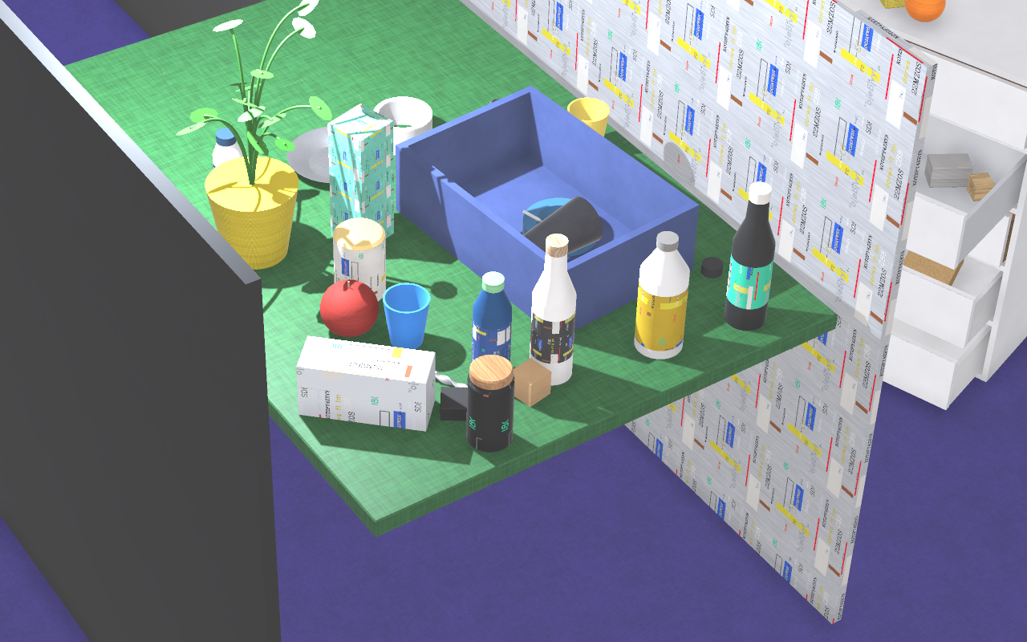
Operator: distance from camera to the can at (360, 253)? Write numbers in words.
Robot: three hundred twenty-three centimetres
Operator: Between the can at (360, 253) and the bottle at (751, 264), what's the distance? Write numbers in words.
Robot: fifty-five centimetres
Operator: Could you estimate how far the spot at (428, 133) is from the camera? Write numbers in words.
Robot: three hundred forty-two centimetres
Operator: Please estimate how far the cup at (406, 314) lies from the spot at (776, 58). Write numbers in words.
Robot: sixty-eight centimetres
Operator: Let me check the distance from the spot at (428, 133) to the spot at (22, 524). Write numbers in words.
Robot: one hundred one centimetres
